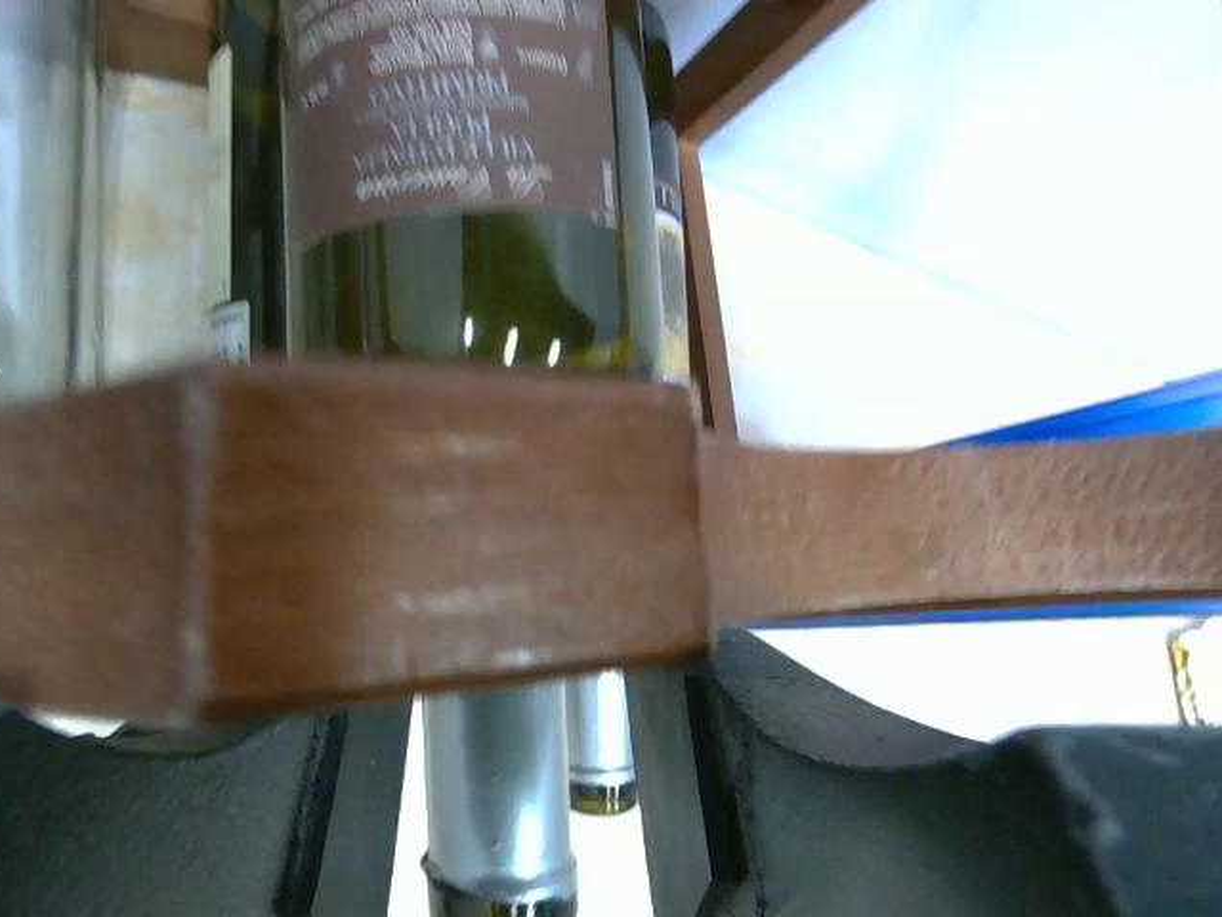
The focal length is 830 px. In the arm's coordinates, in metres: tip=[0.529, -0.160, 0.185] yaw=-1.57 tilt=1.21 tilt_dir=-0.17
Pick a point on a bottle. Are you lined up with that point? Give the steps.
Bottle: pixel (245, 262)
Going straight down, the gripper lands at: (329, 637)
Gap right in the image ≈ -0.048 m
Gap up in the image ≈ 0.094 m
Image right, in the arm's axes = (cos(yaw), sin(yaw)) = (cos(-1.57), sin(-1.57)) = (0.001, -1.000)
Image up, in the arm's axes = (-sin(yaw), cos(yaw)) = (1.000, 0.001)
Move = gap right · image right + gap up · image up = -0.048 · (0.001, -1.000) + 0.094 · (1.000, 0.001) = (0.094, 0.048) m
Target = tip + move = (0.529, -0.160) + (0.094, 0.048) = (0.623, -0.112) m
Length of the move = √(0.094² + 0.048²) = 0.106 m
Lined up (within 0.02 m)? 0.106 ≥ 0.02, so no
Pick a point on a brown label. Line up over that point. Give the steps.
Brown label: pixel (447, 67)
Going straight down, the gripper lands at: (329, 637)
Gap right in the image ≈ -0.030 m (measured in the arm's xy plane; from this camera angle, the point appears right of the landing spot)
Gap up in the image ≈ 0.070 m
Image right, in the arm's axes = (cos(yaw), sin(yaw)) = (cos(-1.57), sin(-1.57)) = (0.001, -1.000)
Image up, in the arm's axes = (-sin(yaw), cos(yaw)) = (1.000, 0.001)
Move = gap right · image right + gap up · image up = -0.030 · (0.001, -1.000) + 0.070 · (1.000, 0.001) = (0.070, 0.030) m
Target = tip + move = (0.529, -0.160) + (0.070, 0.030) = (0.599, -0.130) m
Length of the move = √(0.070² + 0.030²) = 0.076 m
Lined up before the move (within 0.02 m)? 0.076 ≥ 0.02, so no
